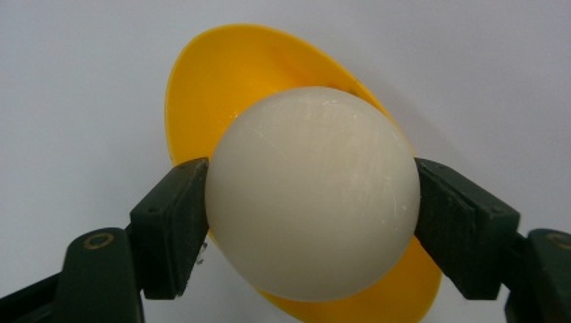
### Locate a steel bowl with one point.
I don't see a steel bowl.

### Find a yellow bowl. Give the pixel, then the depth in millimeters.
(222,81), 126mm

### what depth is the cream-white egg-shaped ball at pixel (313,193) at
About 79mm.

